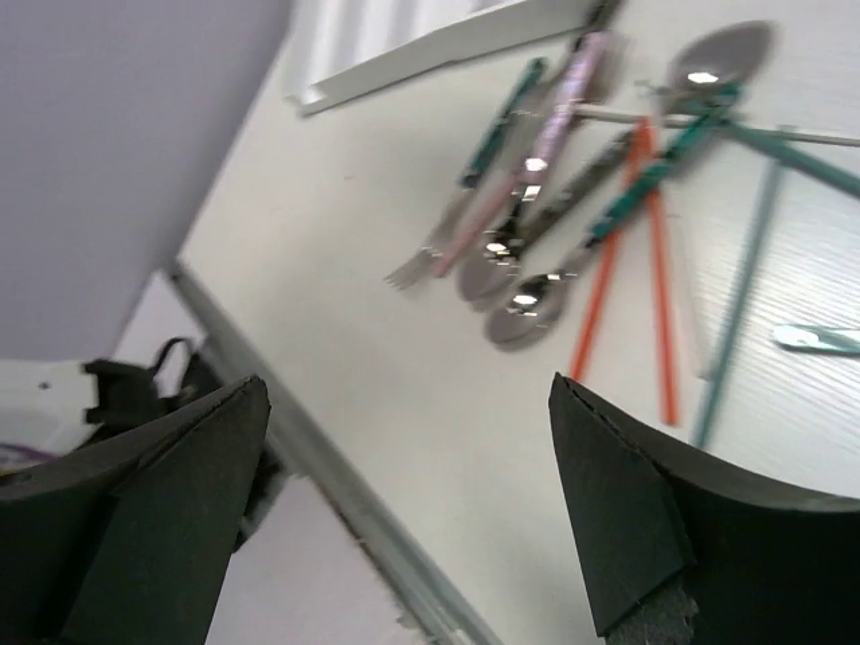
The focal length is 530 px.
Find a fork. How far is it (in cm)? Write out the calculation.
Position in the image: (417, 268)
Opposite edges: (398, 288), (546, 66)
Size in the image = √((546 − 398)² + (288 − 66)²) = 267 px
Real size ≈ 21.2 cm
Distance from the camera = focal length × real size / size in the image = 530 × 21.2 / 267 = 42.1 cm
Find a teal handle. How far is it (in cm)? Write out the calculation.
Position in the image: (491, 144)
Opposite edges: (466, 187), (540, 58)
Size in the image = √((540 − 466)² + (187 − 58)²) = 149 px
Real size ≈ 11.6 cm
Distance from the camera = focal length × real size / size in the image = 530 × 11.6 / 149 = 41.3 cm
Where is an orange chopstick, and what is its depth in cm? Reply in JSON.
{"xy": [647, 128], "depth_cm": 34.1}
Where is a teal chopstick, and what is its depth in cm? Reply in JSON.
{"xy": [759, 227], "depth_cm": 29.8}
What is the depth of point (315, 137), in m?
0.581
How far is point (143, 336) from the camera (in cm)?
71.8
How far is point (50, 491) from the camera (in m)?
0.068
